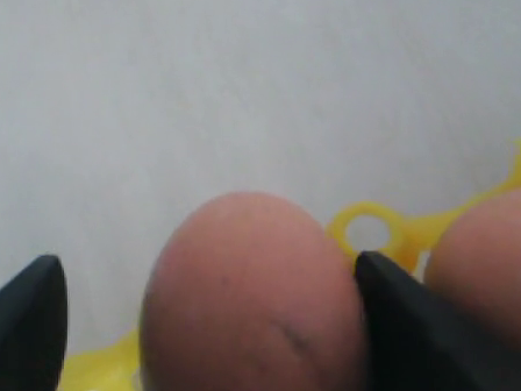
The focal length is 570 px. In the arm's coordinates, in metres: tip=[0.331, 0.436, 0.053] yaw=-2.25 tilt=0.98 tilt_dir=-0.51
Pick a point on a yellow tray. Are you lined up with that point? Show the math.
Yellow tray: at (370, 229)
Where the gripper would land if lowered vertically: (208, 292)
Error right in the picture ≈ 0.038 m
Error up in the picture ≈ 0.034 m
Picture right, in the arm's axes = (cos(yaw), sin(yaw)) = (cos(-2.25), sin(-2.25)) = (-0.628, -0.778)
Picture up, in the arm's axes = (-sin(yaw), cos(yaw)) = (0.778, -0.628)
Move = error right × picture right + error up × picture up = 0.038 × (-0.628, -0.778) + 0.034 × (0.778, -0.628) = (0.003, -0.051) m
New position = tip + move = (0.331, 0.436) + (0.003, -0.051) = (0.334, 0.385) m
Distance to move = √(0.003² + (-0.051)²) = 0.051 m
Lined up (within 0.02 m)? 0.051 ≥ 0.02, so no
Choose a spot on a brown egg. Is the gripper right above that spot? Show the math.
Brown egg: at (254, 321)
Where the gripper would land if lowered vertically: (208, 292)
Error right in the picture ≈ 0.012 m
Error up in the picture ≈ -0.013 m
Picture right, in the arm's axes = (cos(yaw), sin(yaw)) = (cos(-2.25), sin(-2.25)) = (-0.628, -0.778)
Picture up, in the arm's axes = (-sin(yaw), cos(yaw)) = (0.778, -0.628)
Move = error right × picture right + error up × picture up = 0.012 × (-0.628, -0.778) + (-0.013) × (0.778, -0.628) = (-0.018, -0.001) m
New position = tip + move = (0.331, 0.436) + (-0.018, -0.001) = (0.313, 0.435) m
Distance to move = √((-0.018)² + (-0.001)²) = 0.018 m
Lined up (within 0.02 m)? 0.018 < 0.02, so yes
